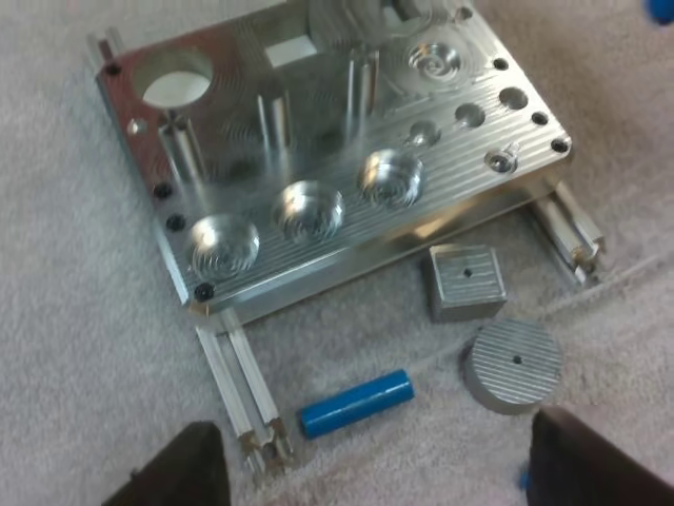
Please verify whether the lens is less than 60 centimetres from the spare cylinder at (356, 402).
yep
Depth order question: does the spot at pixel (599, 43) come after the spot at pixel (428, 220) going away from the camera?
yep
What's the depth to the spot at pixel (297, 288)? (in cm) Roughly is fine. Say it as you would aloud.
thirty-six centimetres
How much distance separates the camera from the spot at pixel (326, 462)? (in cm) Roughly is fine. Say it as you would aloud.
thirty-six centimetres
